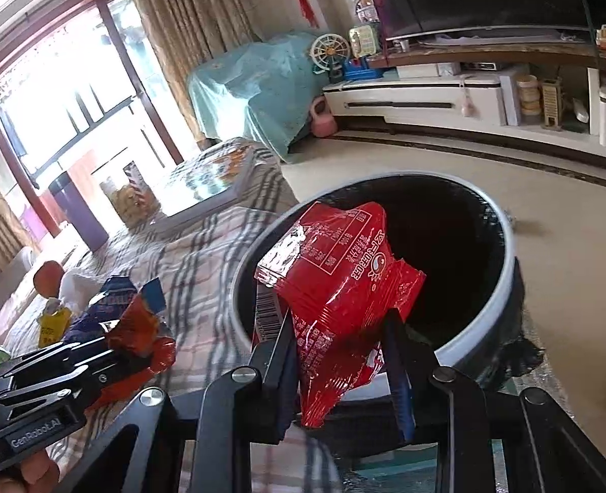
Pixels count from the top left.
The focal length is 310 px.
closer to camera: the red snack packet seen at (x=339, y=278) or the purple bottle seen at (x=80, y=207)? Answer: The red snack packet.
Is the spot at pixel (x=281, y=363) in front of the spot at pixel (x=595, y=142), as seen from the camera? (yes/no) Answer: Yes.
Give the range difference of the spot at pixel (x=204, y=347) relative to the spot at pixel (x=483, y=311). Report lengths in metres. No need to be exact. Answer: About 0.10 m.
Of the two, the spot at pixel (x=108, y=358) and the spot at pixel (x=419, y=106), which is closest to the camera? Answer: The spot at pixel (x=108, y=358).
Quick one: depth of the spot at pixel (x=408, y=254), in metres? No need to be exact. Answer: About 0.28 m.
What is the distance between the red snack packet seen at (x=339, y=278) and the purple bottle seen at (x=80, y=207), measured point to point, in metres? No need to be exact. Answer: About 0.71 m.
